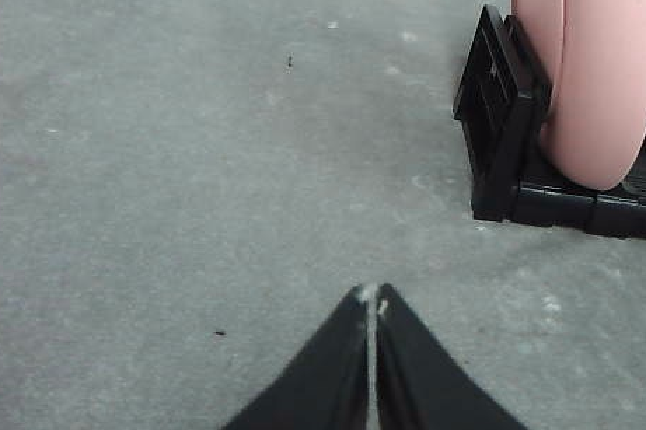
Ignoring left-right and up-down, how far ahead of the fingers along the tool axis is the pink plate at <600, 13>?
6.3 inches
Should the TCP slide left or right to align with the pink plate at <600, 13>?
Right
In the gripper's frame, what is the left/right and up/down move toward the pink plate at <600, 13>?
Right 3.6 inches / up 1.3 inches
